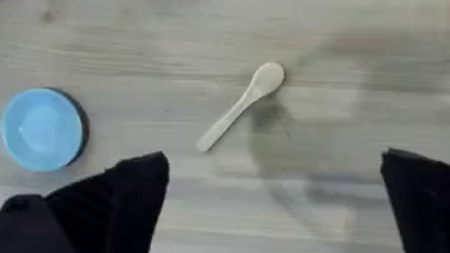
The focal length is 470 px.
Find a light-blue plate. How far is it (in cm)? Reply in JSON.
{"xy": [43, 127], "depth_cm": 45.0}
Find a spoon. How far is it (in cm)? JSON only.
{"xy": [270, 75], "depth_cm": 43.4}
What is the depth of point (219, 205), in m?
0.453
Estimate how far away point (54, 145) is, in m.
0.451
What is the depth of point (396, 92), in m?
0.432
